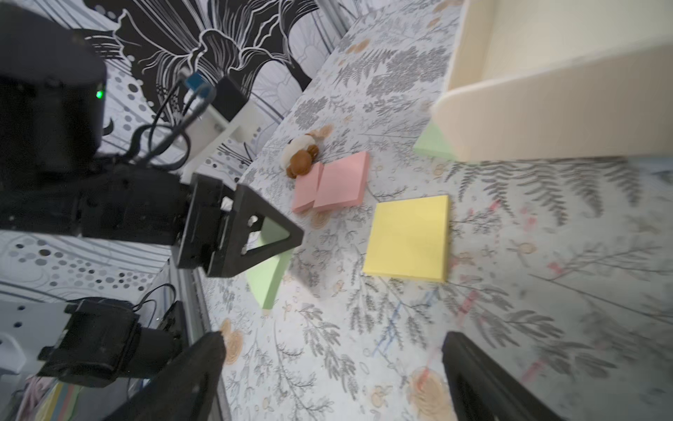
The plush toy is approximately 0.074 m in width.
